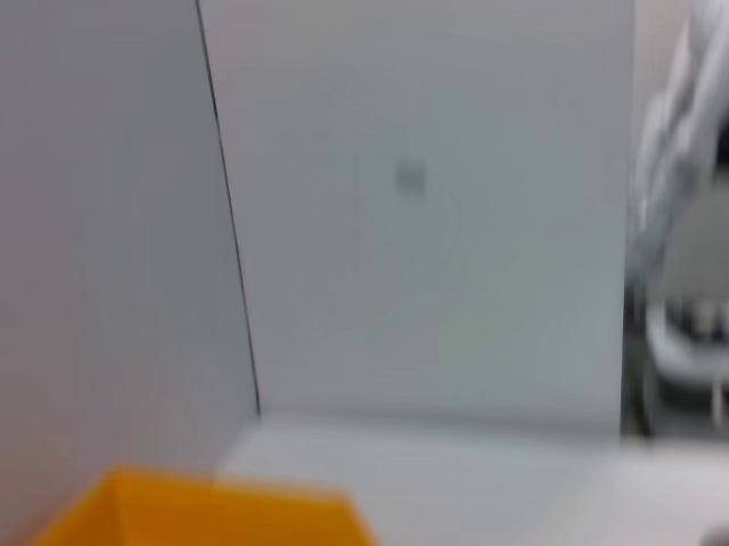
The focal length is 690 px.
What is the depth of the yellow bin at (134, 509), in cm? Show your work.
Real size ≈ 19.4 cm
Opposite edges: (73, 507), (351, 507)
Apparent size = 351 - 73 = 278 px
Distance from the camera = focal length * real size / apparent size = 690 * 19.4 / 278 = 48.2 cm
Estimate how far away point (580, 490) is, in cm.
68.9
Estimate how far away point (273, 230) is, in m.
0.735
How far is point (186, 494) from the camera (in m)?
0.503
